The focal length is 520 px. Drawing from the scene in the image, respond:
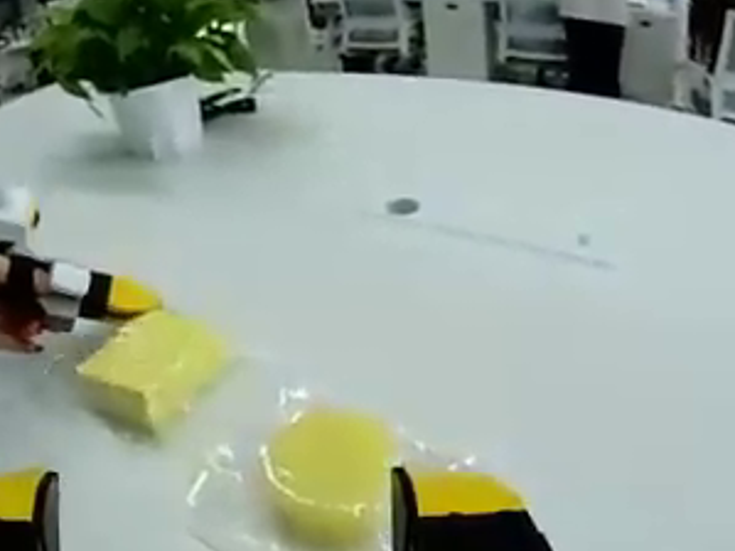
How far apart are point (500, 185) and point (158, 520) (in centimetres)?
53.4

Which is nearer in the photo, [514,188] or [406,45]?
[514,188]

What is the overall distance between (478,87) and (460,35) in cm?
224.2

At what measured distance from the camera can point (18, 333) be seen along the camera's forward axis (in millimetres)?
358

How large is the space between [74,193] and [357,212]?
461mm

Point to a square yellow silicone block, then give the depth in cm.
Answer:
(153, 365), 34.1 cm

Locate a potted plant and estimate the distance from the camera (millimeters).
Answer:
[148, 60], 679 millimeters

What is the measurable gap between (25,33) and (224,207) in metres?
5.932

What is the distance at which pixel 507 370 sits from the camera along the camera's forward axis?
38.5cm

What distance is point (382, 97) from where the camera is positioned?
0.992 metres

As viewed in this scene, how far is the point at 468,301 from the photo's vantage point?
17.93 inches

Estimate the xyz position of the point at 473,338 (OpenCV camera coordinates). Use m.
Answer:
(0.087, 0.050, 0.416)

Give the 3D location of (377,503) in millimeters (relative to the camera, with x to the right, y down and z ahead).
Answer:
(11, 120, 259)

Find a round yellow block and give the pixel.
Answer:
(328, 473)

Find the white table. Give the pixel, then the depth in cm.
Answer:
[615,380], 36.6 cm

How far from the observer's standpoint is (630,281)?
1.522 feet

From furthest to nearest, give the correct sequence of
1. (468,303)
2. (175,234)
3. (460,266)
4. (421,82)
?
(421,82) → (175,234) → (460,266) → (468,303)

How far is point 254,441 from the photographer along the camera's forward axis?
1.103 feet

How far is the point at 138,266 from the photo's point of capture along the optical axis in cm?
52.6

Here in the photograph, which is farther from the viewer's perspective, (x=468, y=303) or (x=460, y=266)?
(x=460, y=266)

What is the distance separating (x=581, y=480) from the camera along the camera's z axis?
0.299m
